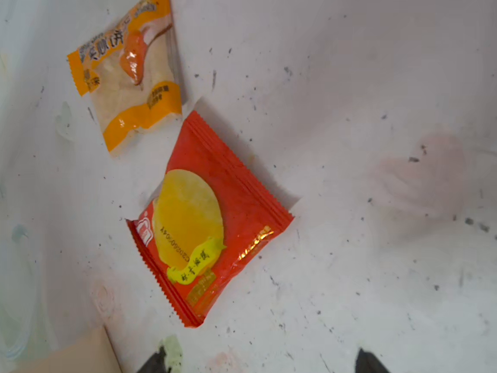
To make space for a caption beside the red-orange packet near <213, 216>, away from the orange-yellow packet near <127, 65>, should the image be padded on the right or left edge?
right
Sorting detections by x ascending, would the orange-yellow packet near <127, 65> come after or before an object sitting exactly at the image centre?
before
